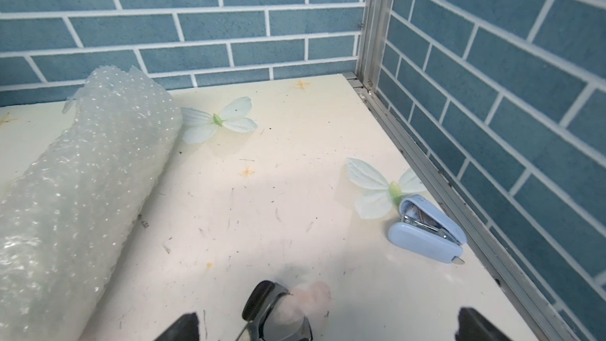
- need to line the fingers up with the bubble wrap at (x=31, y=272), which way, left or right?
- Left.
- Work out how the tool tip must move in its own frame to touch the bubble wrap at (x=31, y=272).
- Left: 6.3 inches, down: 0.9 inches, forward: 1.7 inches.
